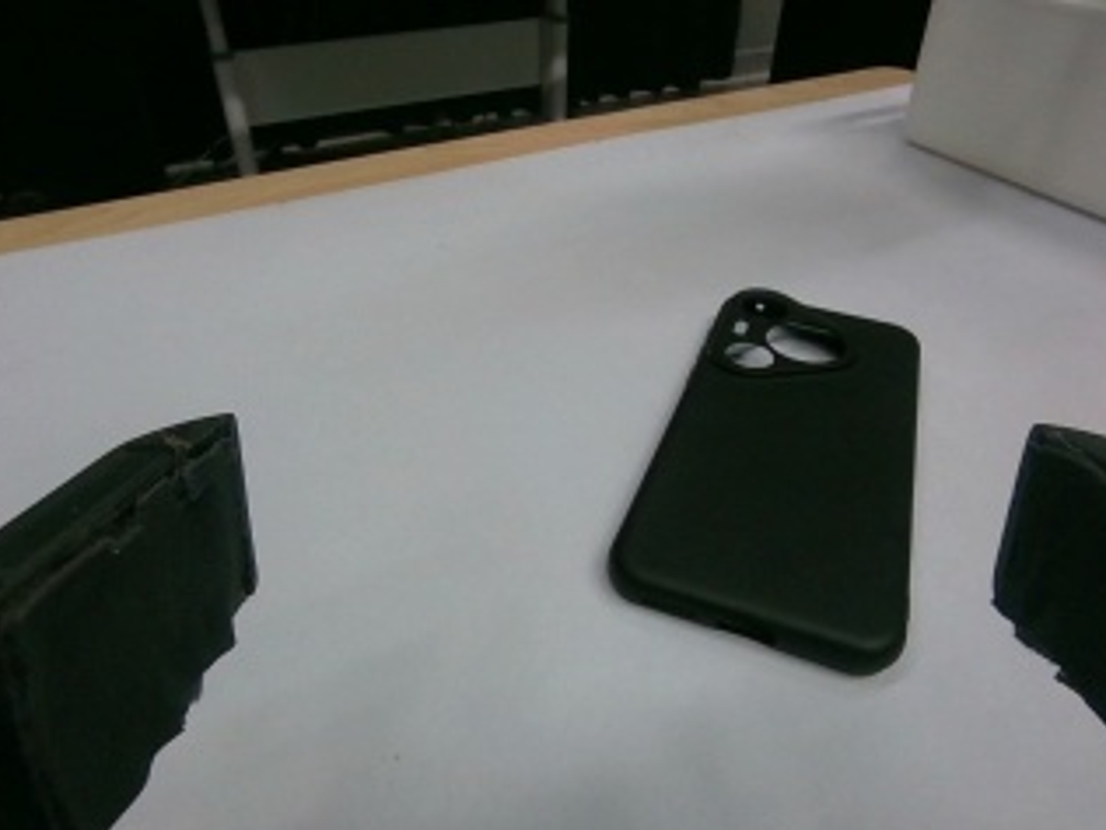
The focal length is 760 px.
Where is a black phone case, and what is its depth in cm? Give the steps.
Position in the image: (761, 544)
Edges: (667, 431), (906, 511)
Size in the image = sqrt((906 - 667)**2 + (511 - 431)**2) = 252 px
Real size ~ 7.4 cm
Depth = focal length * real size / size in the image = 760 * 7.4 / 252 = 22.3 cm
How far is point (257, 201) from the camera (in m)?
0.444
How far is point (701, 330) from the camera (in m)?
0.309
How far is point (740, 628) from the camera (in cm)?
19.3
